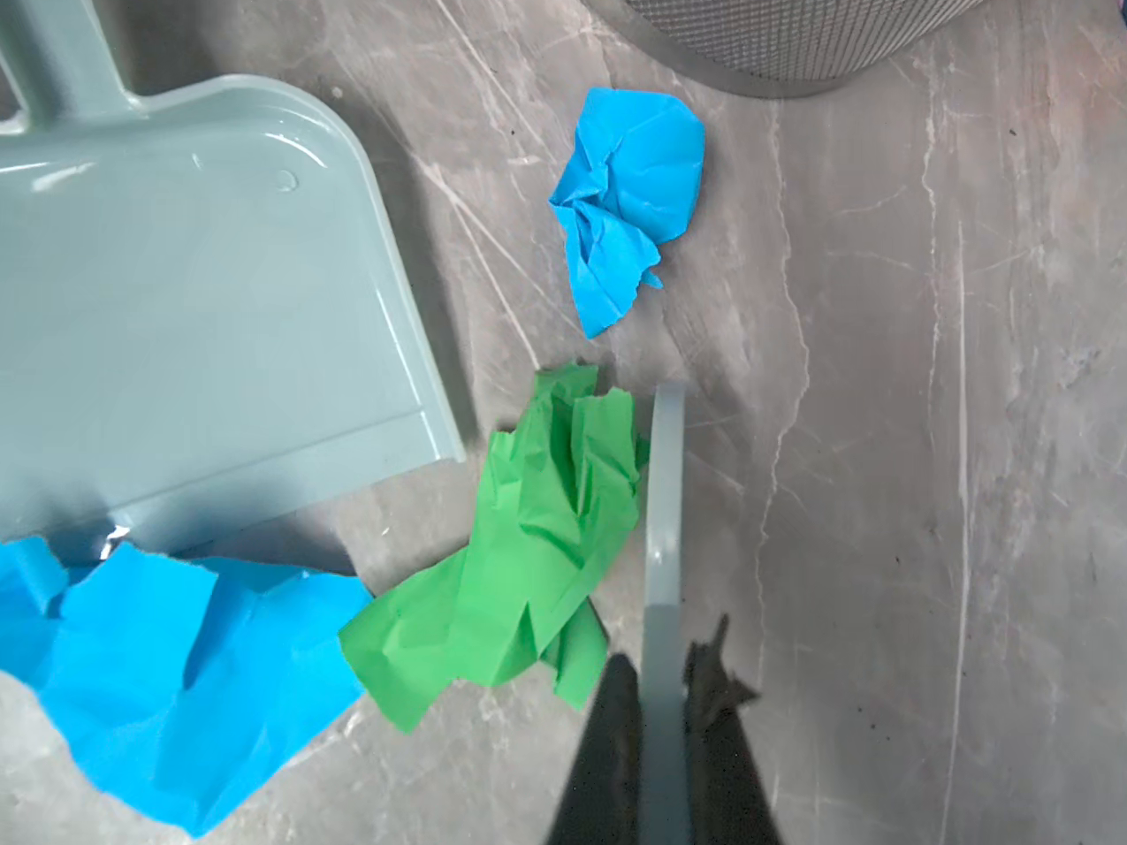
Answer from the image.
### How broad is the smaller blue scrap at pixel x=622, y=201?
4.7 cm

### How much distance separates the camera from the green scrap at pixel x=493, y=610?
17.0 cm

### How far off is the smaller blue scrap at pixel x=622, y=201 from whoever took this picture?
20.4 cm

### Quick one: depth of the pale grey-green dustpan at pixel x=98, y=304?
16.3 cm

